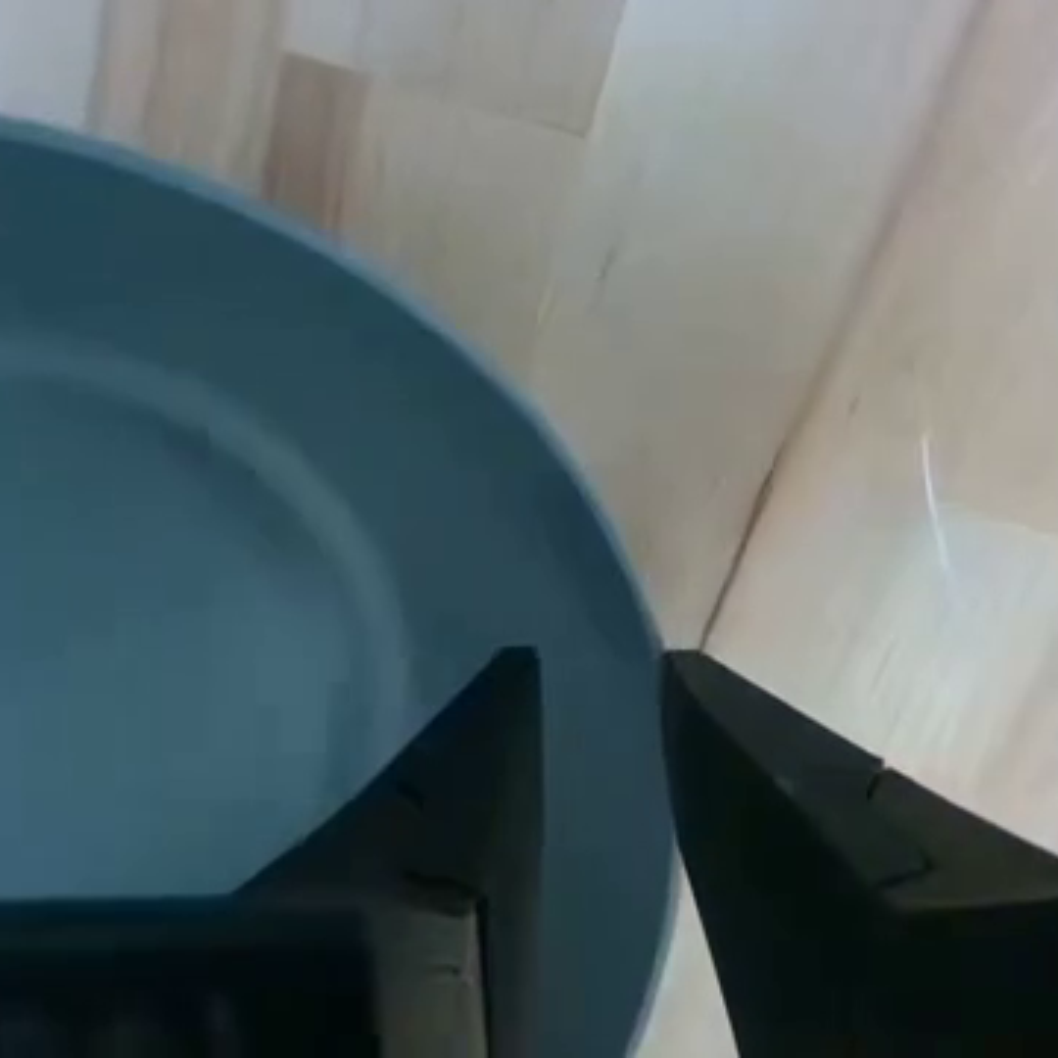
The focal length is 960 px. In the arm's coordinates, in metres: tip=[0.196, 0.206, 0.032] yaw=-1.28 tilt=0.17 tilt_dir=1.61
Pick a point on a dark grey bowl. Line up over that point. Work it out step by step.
Dark grey bowl: pixel (89, 515)
Where the gripper would land: (633, 627)
Offset right in the image ≈ -0.078 m
Offset up in the image ≈ 0.011 m
Image right, in the arm's axes = (cos(yaw), sin(yaw)) = (cos(-1.28), sin(-1.28)) = (0.287, -0.958)
Image up, in the arm's axes = (-sin(yaw), cos(yaw)) = (0.958, 0.287)
Move = offset right × image right + offset up × image up = -0.078 × (0.287, -0.958) + 0.011 × (0.958, 0.287) = (-0.012, 0.078) m
Goal = tip + move = (0.196, 0.206) + (-0.012, 0.078) = (0.184, 0.284) m
Length of the move = √((-0.012)² + 0.078²) = 0.079 m
Lined up already (within 0.02 m)? 0.079 ≥ 0.02, so no
